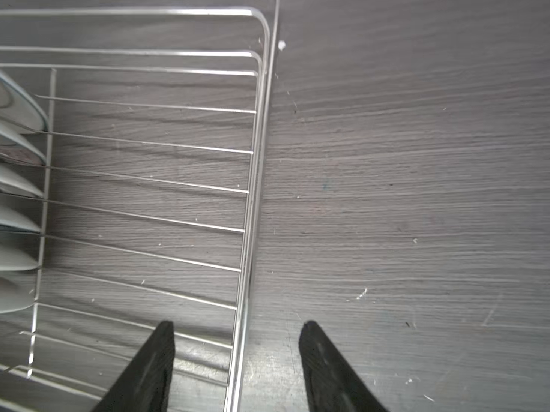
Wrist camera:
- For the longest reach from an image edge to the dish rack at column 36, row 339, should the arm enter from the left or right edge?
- Right.
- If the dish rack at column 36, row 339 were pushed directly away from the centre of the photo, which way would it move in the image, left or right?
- Left.
